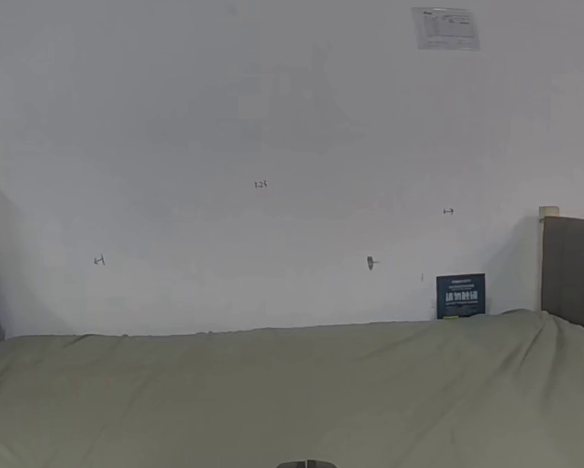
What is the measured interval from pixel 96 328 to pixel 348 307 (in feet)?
3.244

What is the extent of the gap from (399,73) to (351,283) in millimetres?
740

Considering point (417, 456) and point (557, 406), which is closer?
point (417, 456)

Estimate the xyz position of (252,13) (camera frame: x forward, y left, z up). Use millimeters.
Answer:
(1292, 142, 789)

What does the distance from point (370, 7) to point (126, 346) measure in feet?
4.606

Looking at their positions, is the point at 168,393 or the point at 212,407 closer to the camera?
the point at 212,407

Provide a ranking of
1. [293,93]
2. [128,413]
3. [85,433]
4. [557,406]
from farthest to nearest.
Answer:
[293,93] > [128,413] > [85,433] > [557,406]

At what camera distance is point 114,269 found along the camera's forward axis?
4.609ft

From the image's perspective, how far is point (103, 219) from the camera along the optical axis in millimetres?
1395

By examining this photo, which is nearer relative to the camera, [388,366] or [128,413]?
[128,413]

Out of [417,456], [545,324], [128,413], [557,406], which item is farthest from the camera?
[545,324]

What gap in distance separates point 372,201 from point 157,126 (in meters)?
0.793

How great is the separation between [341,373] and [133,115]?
3.753 feet

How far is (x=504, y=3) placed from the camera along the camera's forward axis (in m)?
1.196

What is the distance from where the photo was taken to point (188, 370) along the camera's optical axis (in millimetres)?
937

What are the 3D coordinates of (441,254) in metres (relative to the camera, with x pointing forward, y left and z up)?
(1.287, -0.508, -0.059)

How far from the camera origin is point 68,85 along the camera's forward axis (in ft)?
4.502

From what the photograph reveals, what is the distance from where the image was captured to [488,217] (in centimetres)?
126.1

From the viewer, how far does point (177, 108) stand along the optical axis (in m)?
1.339

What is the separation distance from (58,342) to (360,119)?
4.323 feet

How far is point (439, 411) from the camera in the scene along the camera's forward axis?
0.620 meters

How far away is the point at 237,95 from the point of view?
1.317 metres

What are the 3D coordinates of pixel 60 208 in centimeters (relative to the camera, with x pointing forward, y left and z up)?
(141.1, 91.3, 13.0)
